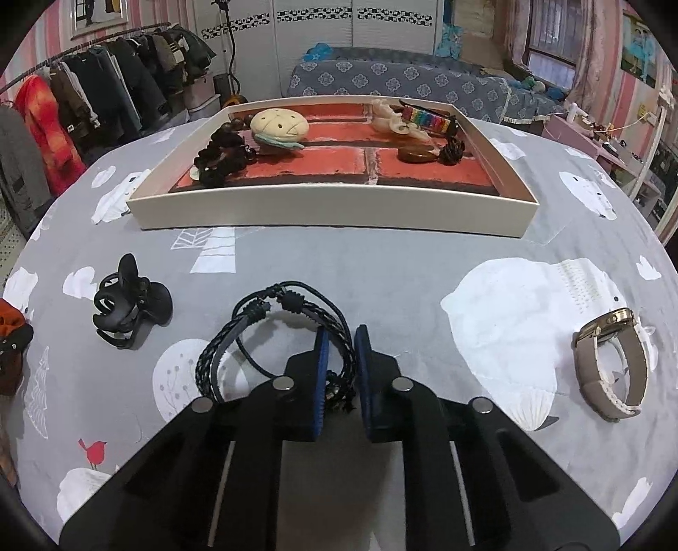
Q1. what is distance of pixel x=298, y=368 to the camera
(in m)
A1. That's 0.089 m.

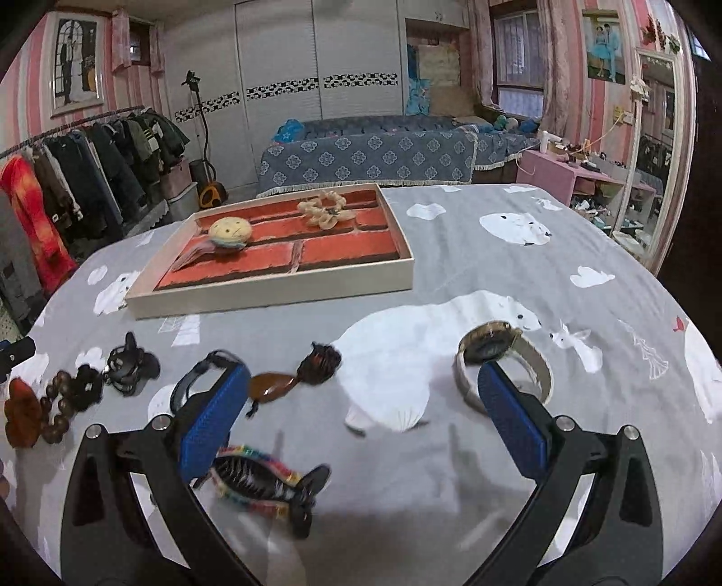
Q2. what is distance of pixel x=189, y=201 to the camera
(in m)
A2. That's 2.581 m.

